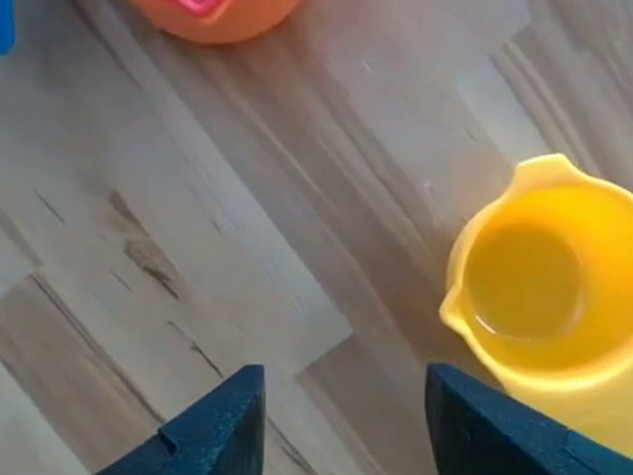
Suppose the picture is rotated 270 degrees counterclockwise. Is the yellow cup at (x=562, y=274) then in the top or bottom half?

bottom

If objects are stored in an array ordered by image column, with index 0 at the left, which gets the last index: the orange cup at (x=203, y=25) or the yellow cup at (x=562, y=274)?

the yellow cup

